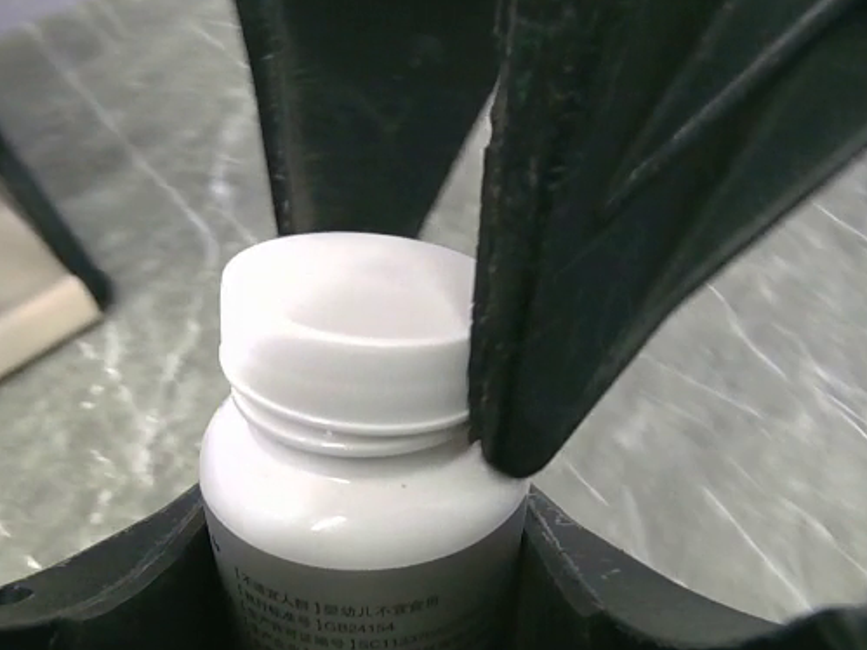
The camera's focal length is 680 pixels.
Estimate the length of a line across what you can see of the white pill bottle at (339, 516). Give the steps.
Real span ≈ 4.3 cm
Opposite edges: (214, 542), (517, 480)
Apparent span = √((517 - 214)² + (542 - 480)²) = 309 px
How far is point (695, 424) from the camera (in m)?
0.358
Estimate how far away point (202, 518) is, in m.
0.108
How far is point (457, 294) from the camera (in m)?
0.090
